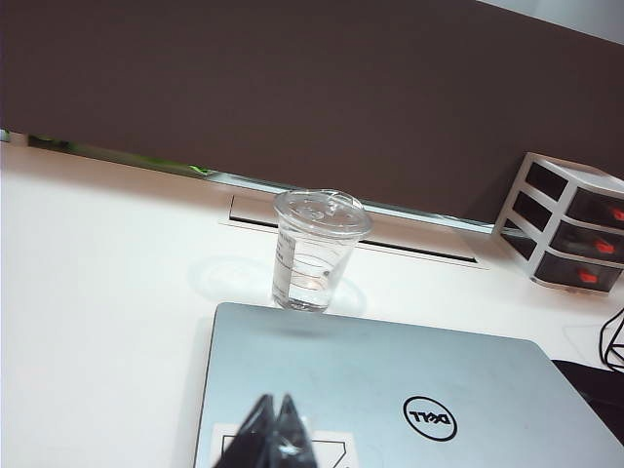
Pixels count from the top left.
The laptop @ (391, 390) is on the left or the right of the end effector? Right
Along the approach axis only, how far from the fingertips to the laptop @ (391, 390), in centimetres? About 17.5 cm
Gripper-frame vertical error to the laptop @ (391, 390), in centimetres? Down 18.8 cm
